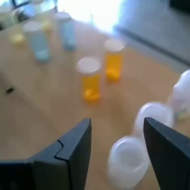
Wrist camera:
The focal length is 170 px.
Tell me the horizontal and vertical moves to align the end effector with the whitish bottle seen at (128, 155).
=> The offset is 0.8cm right and 3.5cm down.
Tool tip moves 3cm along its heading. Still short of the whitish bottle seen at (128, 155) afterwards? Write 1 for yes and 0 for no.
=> 0
